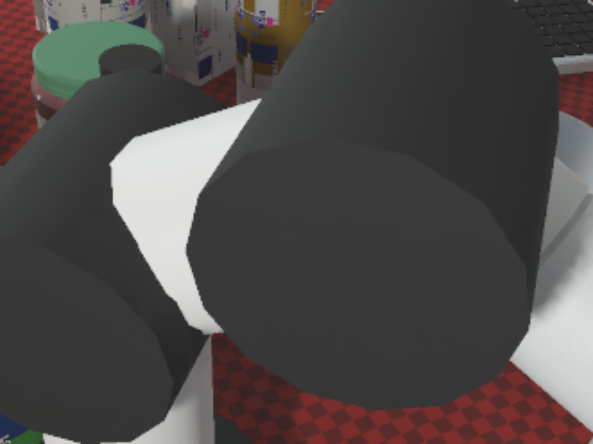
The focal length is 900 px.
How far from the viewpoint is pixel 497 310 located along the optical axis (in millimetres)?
224

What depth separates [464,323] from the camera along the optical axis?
23.0 cm

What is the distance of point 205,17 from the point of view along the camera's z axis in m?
0.736

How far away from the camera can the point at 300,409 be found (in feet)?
1.668

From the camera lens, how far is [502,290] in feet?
0.720

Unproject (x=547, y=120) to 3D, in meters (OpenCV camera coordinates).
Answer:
(0.074, -0.030, 0.261)

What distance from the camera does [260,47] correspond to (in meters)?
0.671

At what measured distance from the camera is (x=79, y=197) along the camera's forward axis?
0.912 feet

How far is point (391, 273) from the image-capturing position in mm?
227

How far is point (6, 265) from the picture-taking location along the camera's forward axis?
270 mm
